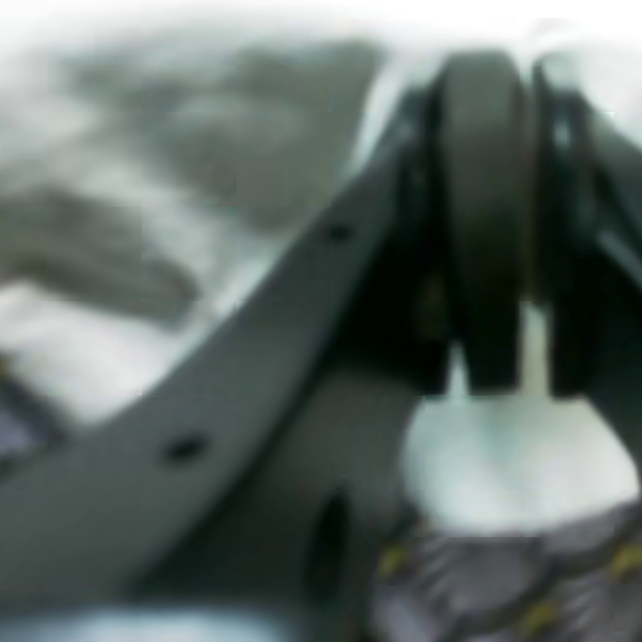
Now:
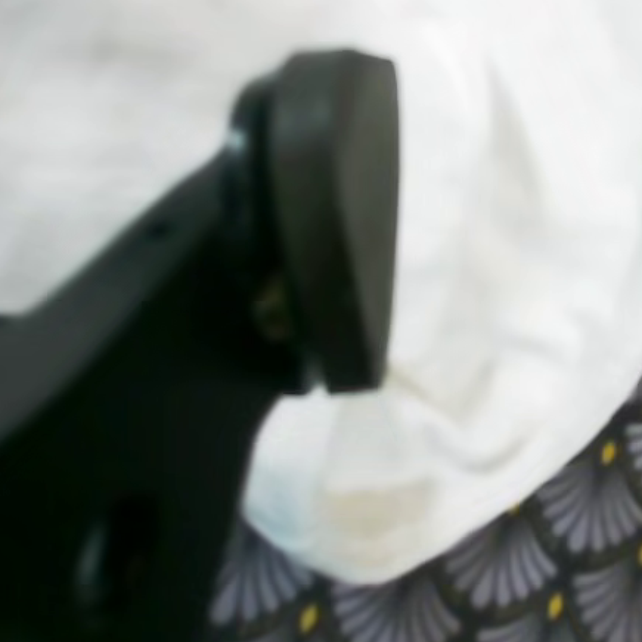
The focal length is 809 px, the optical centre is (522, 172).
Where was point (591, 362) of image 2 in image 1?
out of view
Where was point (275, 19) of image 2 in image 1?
out of view
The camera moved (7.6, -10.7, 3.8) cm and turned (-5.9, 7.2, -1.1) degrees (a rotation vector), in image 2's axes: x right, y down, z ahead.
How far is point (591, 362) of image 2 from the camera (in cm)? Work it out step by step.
Same point in image 1: out of view, so can't triangulate
Estimated depth ≈ 21.1 cm
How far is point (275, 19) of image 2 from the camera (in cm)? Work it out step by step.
Same point in image 1: out of view, so can't triangulate
Estimated depth ≈ 18.5 cm
